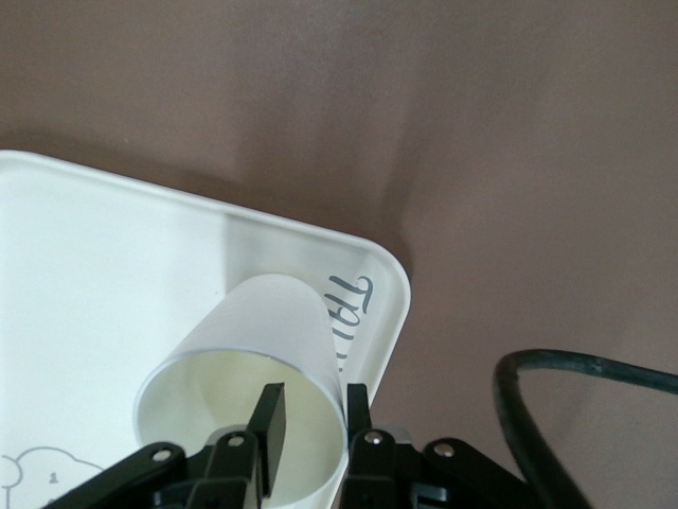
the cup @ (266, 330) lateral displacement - Left 1.6 cm
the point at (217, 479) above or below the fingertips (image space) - Below
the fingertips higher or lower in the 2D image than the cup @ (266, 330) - Lower
